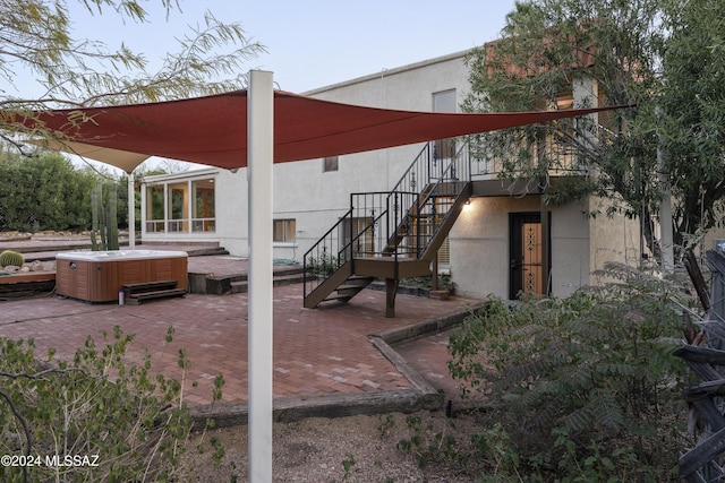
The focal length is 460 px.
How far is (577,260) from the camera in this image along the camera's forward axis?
27.2 feet

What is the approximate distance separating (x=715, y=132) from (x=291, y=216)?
1091cm

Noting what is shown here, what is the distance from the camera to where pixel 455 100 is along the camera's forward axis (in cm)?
1013

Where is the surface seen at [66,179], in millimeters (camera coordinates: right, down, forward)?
(-16450, -3460, 25500)

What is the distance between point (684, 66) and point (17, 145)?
18.6ft

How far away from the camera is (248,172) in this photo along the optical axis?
2.67 m

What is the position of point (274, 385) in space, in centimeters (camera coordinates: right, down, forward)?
(-84, 138, 442)

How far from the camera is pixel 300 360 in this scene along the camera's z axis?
5.24 meters

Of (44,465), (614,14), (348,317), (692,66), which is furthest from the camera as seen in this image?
(348,317)

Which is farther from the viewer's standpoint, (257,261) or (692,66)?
(692,66)

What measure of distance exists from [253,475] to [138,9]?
280 cm

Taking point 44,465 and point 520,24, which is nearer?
point 44,465

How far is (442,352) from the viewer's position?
6277mm

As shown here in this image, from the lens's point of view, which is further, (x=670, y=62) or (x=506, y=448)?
(x=670, y=62)

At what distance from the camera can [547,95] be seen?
263 inches

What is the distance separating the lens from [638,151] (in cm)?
567

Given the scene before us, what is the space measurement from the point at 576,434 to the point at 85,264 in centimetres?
900

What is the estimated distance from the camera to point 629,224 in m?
8.89

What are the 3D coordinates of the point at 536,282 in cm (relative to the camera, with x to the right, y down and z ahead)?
(345, 81, 911)

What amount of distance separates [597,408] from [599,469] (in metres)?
0.35

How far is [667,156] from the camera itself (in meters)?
4.98

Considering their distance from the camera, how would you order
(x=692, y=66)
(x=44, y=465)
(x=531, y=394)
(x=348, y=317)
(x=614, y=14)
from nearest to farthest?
(x=44, y=465), (x=531, y=394), (x=692, y=66), (x=614, y=14), (x=348, y=317)

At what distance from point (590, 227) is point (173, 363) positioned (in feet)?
23.2
